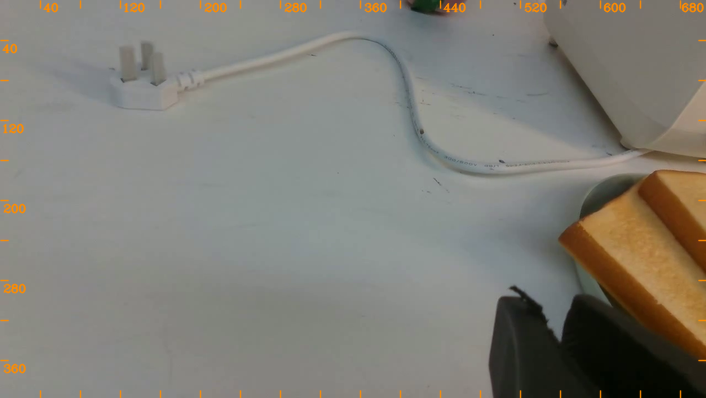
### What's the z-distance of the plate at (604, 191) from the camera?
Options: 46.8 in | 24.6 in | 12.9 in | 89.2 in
12.9 in

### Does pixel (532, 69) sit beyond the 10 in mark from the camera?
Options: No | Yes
Yes

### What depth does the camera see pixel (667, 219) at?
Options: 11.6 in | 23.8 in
11.6 in

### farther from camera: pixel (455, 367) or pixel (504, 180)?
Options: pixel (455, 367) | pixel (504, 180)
pixel (504, 180)

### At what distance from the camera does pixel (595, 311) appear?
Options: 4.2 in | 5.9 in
4.2 in

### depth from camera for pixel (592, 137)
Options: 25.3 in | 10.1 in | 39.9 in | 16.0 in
16.0 in

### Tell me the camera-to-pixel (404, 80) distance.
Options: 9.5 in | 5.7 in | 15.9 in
15.9 in

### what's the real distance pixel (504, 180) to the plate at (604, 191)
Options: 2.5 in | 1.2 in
2.5 in

